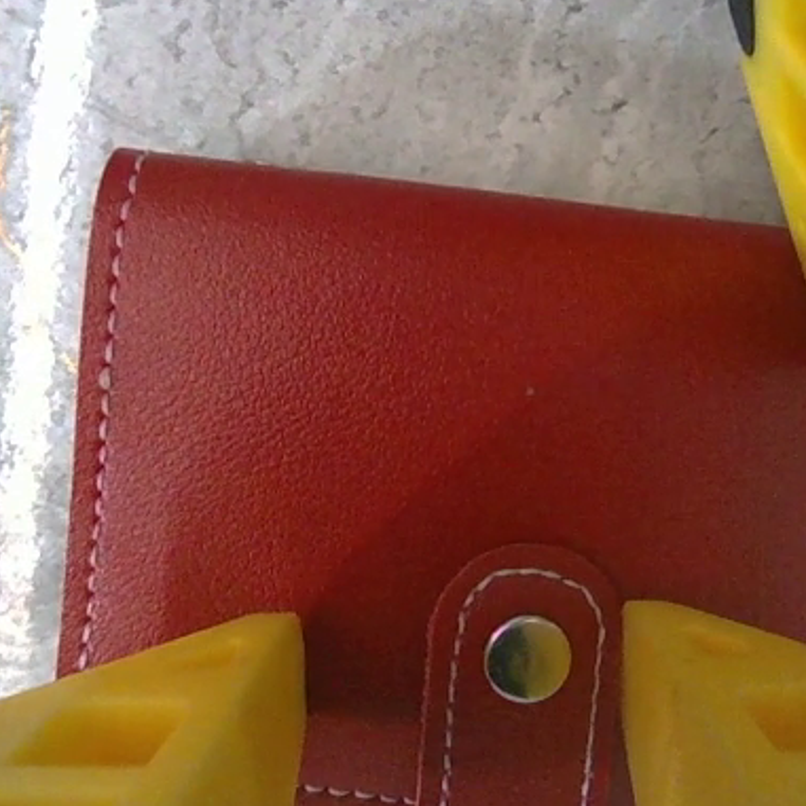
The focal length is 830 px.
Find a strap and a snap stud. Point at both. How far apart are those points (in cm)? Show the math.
Strap: at (472, 777), depth: about 9.2 cm
Snap stud: at (529, 658), depth: about 9.0 cm
Offset across the image: about 1.6 cm
Depth offset = 9.2 - 9.0 = 0.2 cm
Total distance = sqrt(offset across the image^2 + depth offset^2) = sqrt(1.6^2 + 0.2^2) = 1.6 cm
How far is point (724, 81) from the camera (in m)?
0.110
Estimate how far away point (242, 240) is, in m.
0.090
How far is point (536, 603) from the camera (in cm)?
9.1
